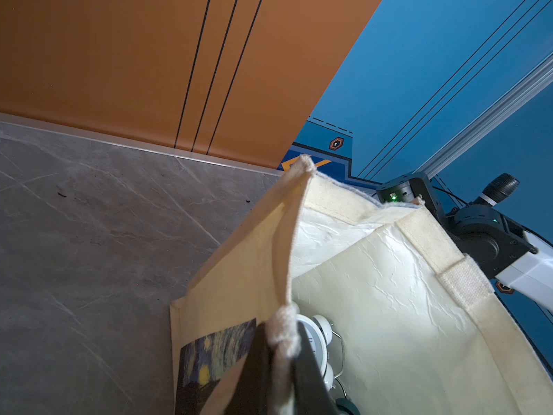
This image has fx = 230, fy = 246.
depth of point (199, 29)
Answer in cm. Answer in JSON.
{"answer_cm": 37.4}
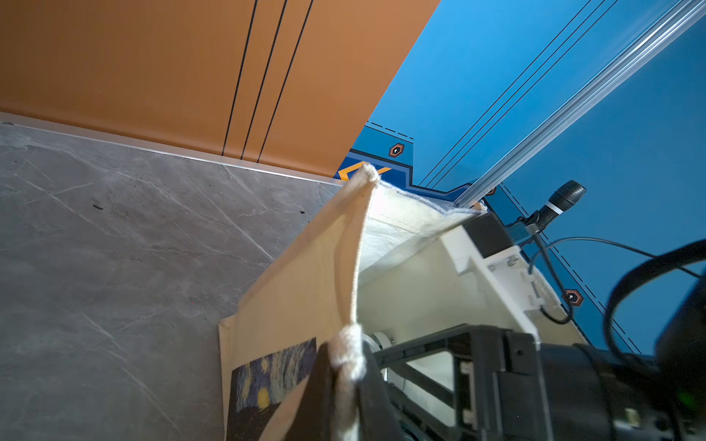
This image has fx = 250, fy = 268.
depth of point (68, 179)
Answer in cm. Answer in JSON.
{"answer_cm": 32.4}
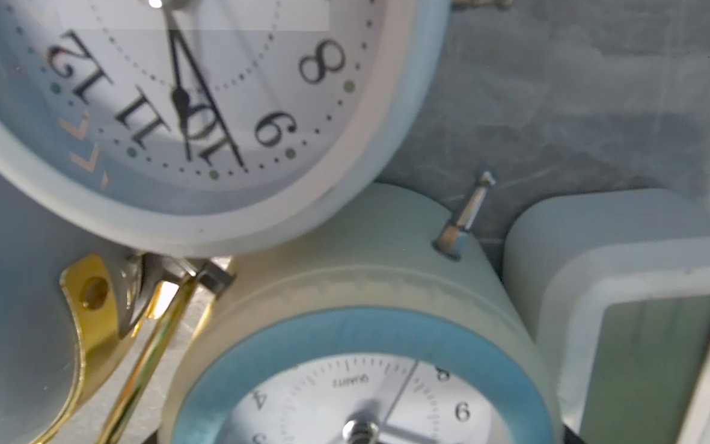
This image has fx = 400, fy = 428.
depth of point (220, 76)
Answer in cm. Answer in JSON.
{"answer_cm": 6.7}
